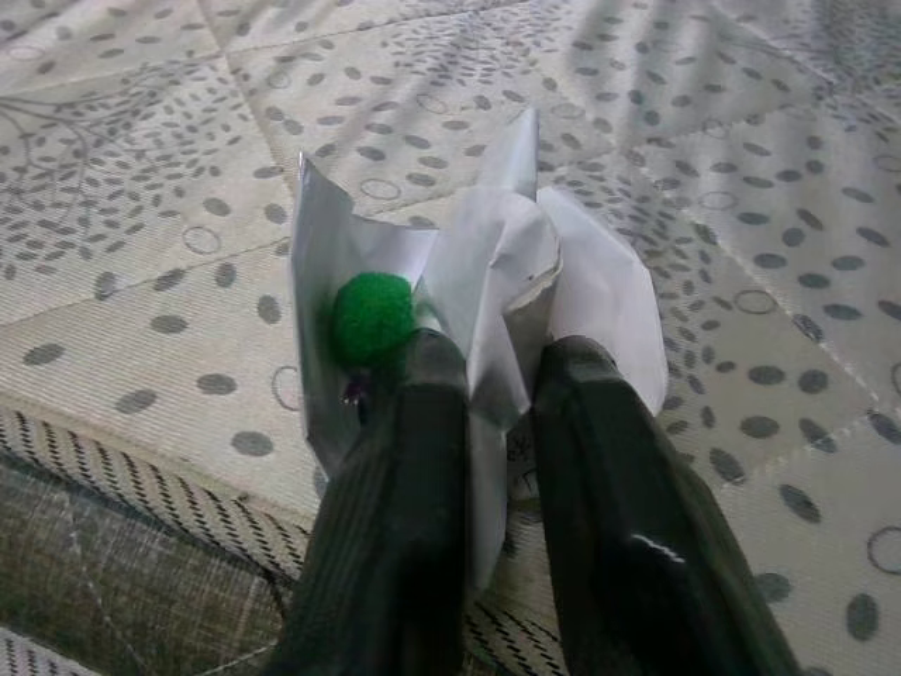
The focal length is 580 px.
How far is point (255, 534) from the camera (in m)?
0.112
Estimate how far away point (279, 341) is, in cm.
13.7
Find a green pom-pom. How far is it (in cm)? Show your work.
Location: (373, 306)
Endpoints: (372, 273), (372, 365)
Size in the image = 365 − 273 = 92 px
True size ≈ 1.8 cm
Distance from the camera = focal length × true size / size in the image = 580 × 1.8 / 92 = 11.3 cm
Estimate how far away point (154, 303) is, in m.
0.143
